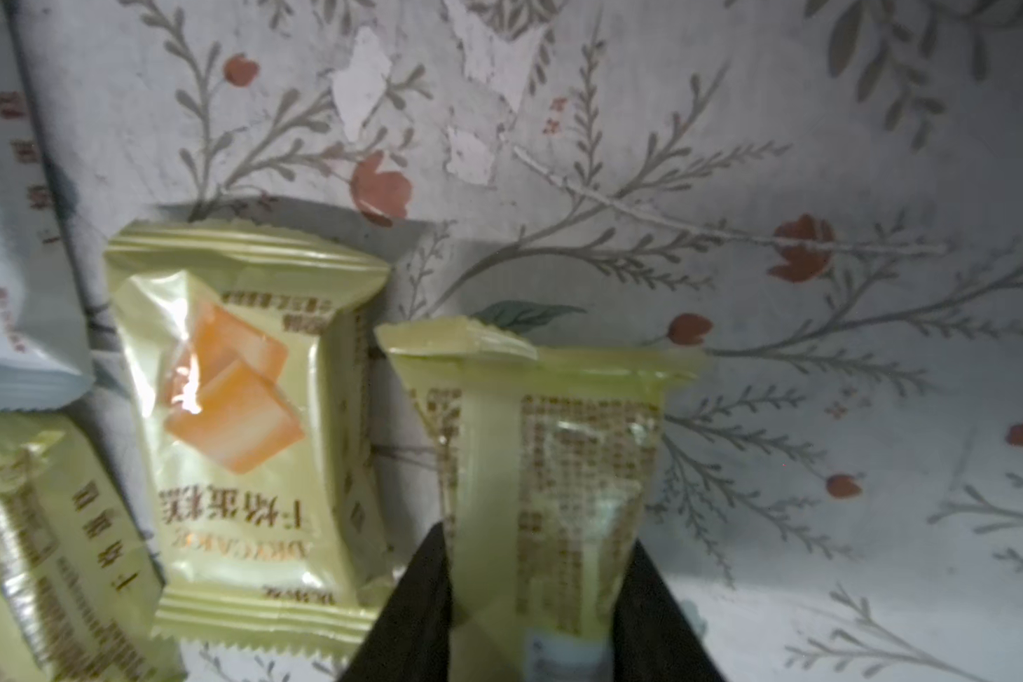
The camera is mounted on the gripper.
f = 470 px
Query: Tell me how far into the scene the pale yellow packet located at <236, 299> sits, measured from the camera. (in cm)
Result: Around 8.0 cm.
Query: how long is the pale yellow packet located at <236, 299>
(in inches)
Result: Estimated 3.4 in.
